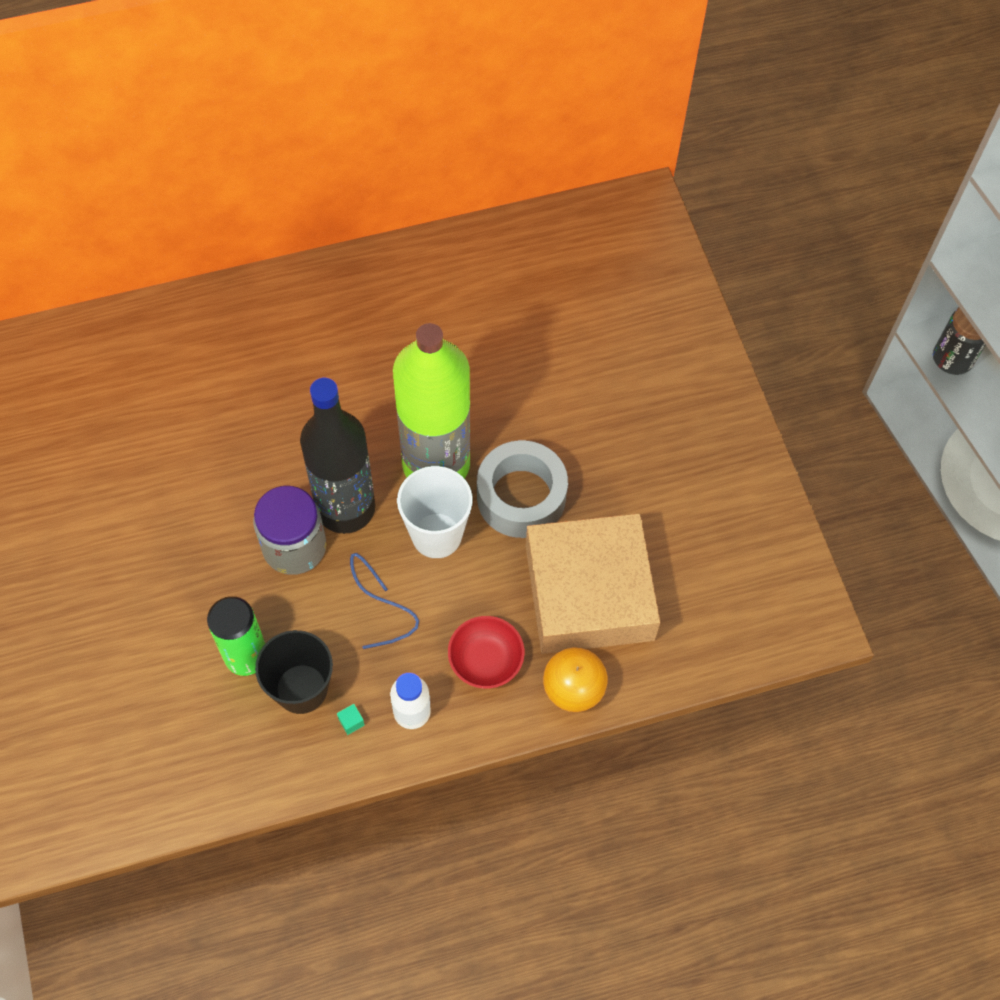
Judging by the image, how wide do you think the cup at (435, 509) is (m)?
0.09 metres

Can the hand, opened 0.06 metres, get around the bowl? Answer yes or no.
no

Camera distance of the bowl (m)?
1.81 metres

